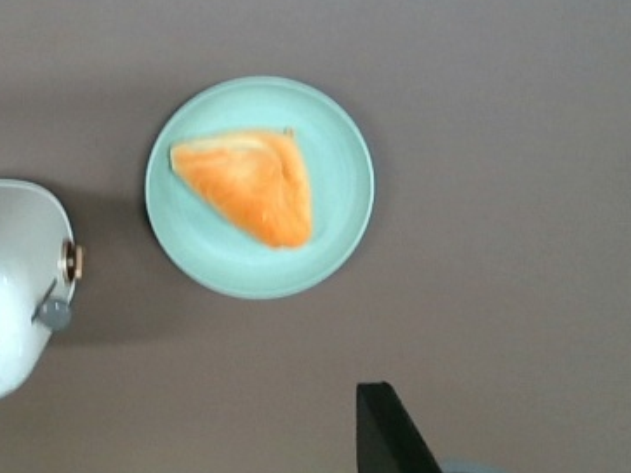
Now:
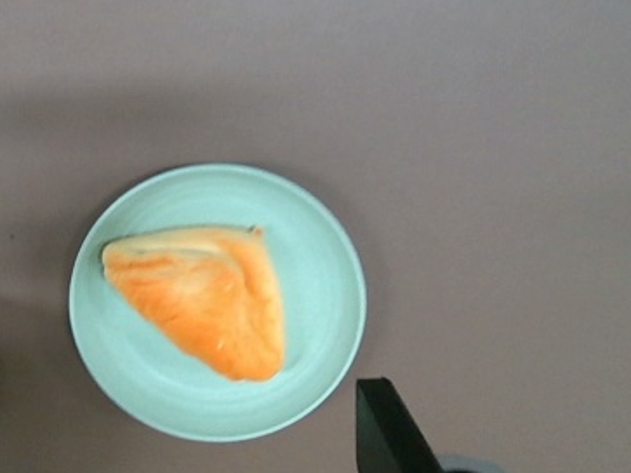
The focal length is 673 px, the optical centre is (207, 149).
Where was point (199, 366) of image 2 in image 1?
[245, 240]
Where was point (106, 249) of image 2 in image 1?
[173, 148]
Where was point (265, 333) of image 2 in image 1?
[297, 209]
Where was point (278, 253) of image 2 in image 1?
[306, 148]
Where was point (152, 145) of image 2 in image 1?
[207, 66]
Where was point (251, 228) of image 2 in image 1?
[285, 129]
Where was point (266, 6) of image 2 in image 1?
out of view
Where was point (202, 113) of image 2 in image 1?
[246, 41]
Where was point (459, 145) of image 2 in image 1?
[445, 61]
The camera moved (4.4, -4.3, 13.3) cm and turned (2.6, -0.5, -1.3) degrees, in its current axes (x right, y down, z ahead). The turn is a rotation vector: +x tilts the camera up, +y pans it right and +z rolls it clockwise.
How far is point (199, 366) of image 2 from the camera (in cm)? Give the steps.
In image 1: (245, 240)
Lens distortion: small
Corrected for the turn = (245, 240) rotated by (-2.6, 0.5, 1.3) degrees = (249, 272)
Disparity in y = 272 − 366 = -94 px
Pixels from centre = 272 − 149 = 123 px
Depth = (focal length × move down − pixels from centre × move ahead) ÷ disparity = (673 × (-4.3) − 123 × 13.3) ÷ (-94) = (-2893.9 − 1635.9) ÷ (-94) = -4529.8 ÷ (-94) = 48.2 cm
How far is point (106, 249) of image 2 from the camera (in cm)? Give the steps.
In image 1: (173, 148)
Lens distortion: small
Corrected for the turn = (173, 148) rotated by (-2.6, 0.5, 1.3) degrees = (179, 178)
Disparity in x = 179 − 106 = 73 px
Pixels from centre = 179 − 207 = -28 px
Depth = (focal length × move right − pixels from centre × move ahead) ÷ disparity = (673 × 4.4 − (-28) × 13.3) ÷ 73 = (2961.2 − (-372.4)) ÷ 73 = 3333.6 ÷ 73 = 45.7 cm
